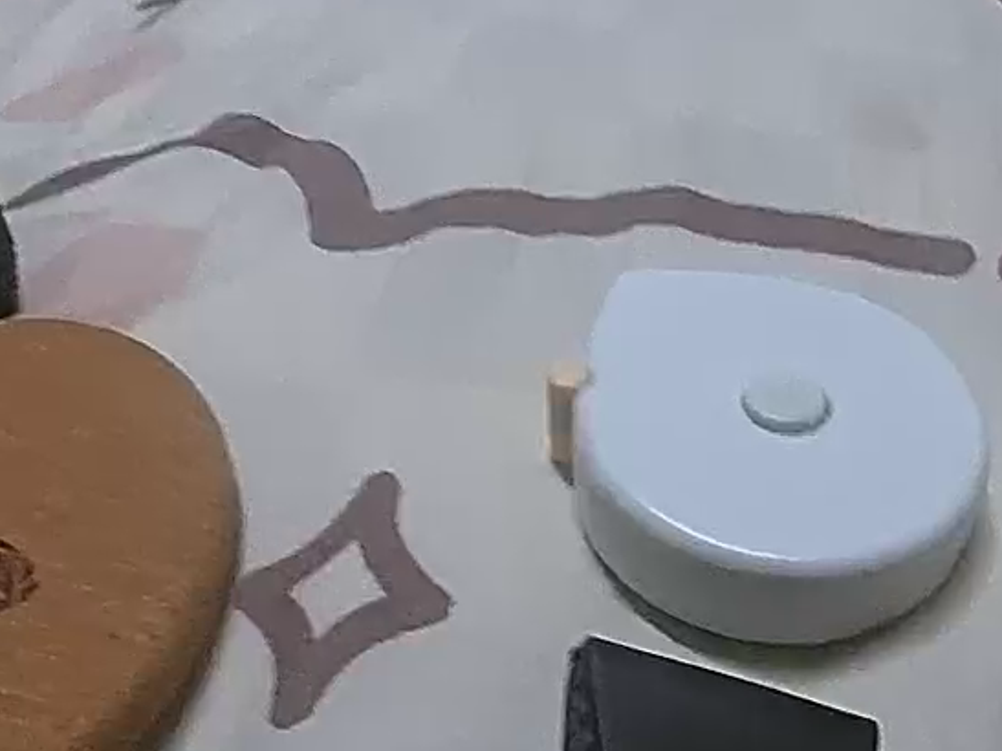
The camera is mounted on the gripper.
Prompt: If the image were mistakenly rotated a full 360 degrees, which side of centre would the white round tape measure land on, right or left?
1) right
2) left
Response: 1

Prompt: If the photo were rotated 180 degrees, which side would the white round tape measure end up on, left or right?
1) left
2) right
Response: 1

